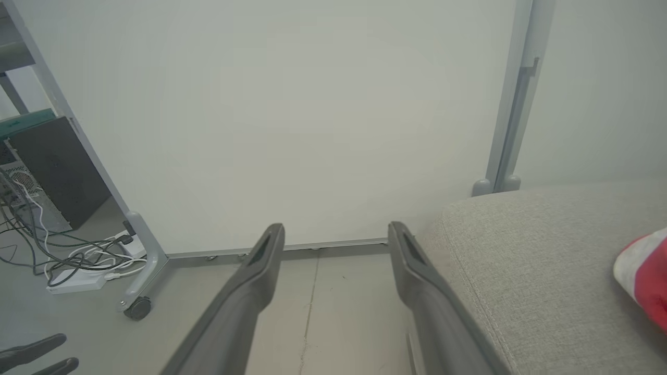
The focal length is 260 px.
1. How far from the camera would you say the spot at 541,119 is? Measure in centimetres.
56.2 centimetres
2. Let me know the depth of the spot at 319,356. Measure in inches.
21.9 inches
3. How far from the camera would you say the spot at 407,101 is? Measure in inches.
21.6 inches
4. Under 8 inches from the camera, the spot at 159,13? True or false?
false
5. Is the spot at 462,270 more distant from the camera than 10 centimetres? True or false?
true
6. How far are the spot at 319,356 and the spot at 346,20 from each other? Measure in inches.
26.9 inches
